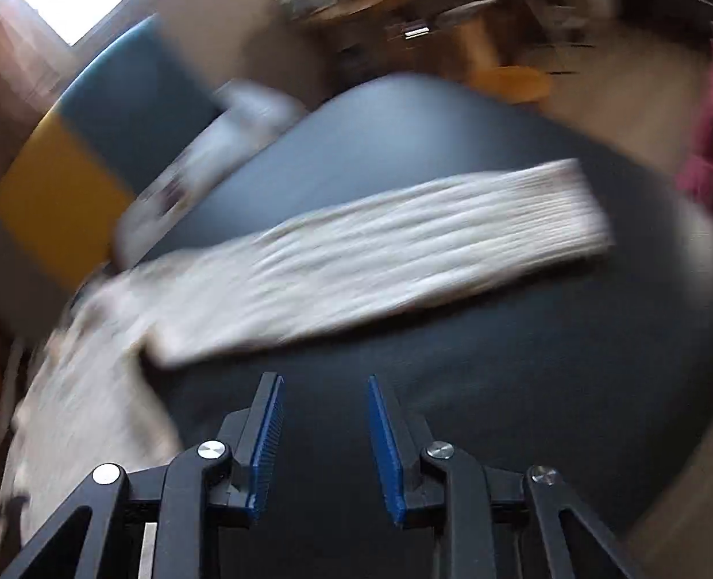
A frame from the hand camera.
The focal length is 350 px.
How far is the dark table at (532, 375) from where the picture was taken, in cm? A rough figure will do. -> 16 centimetres
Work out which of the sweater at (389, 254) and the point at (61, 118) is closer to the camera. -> The sweater at (389, 254)
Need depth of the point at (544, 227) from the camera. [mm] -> 192 millimetres
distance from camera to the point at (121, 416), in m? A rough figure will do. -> 0.27 metres
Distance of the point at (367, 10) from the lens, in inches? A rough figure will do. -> 25 inches
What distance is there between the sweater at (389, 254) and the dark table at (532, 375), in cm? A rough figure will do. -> 12 centimetres
